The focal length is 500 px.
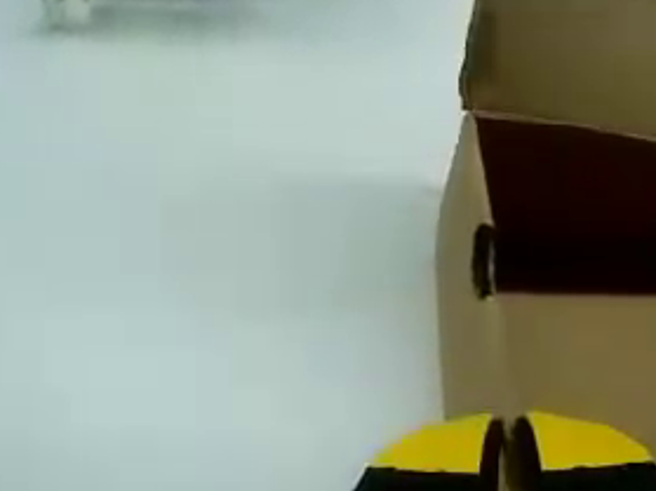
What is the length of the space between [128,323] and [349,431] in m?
0.121

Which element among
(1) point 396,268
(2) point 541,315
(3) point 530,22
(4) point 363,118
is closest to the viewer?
(3) point 530,22

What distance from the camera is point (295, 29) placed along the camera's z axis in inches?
16.52

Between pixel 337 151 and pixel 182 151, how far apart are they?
0.104 meters

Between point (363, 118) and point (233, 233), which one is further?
point (363, 118)

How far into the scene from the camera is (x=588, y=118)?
19.2cm

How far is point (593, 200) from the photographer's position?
0.679 feet

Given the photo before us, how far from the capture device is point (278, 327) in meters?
0.237

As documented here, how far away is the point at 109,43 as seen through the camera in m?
0.408

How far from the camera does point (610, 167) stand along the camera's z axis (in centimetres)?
19.6

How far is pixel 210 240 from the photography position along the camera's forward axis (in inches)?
10.62

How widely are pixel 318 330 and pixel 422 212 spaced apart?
0.314 feet

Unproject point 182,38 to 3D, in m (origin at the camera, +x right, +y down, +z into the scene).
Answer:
(-0.144, -0.174, 0.410)

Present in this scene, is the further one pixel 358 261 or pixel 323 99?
pixel 323 99

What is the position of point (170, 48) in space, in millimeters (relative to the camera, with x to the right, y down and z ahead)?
(-150, -161, 399)

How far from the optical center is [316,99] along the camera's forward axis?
1.153 feet

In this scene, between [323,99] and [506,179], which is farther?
[323,99]

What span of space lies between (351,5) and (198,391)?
39.2 centimetres

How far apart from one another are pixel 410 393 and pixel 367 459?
37mm

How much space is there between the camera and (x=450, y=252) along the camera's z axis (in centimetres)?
19.7

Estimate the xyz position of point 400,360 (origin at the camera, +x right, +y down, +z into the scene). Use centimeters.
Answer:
(3.2, 5.3, 22.4)

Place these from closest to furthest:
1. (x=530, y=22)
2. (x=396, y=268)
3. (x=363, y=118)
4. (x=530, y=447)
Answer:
1. (x=530, y=447)
2. (x=530, y=22)
3. (x=396, y=268)
4. (x=363, y=118)

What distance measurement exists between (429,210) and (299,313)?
0.327 ft
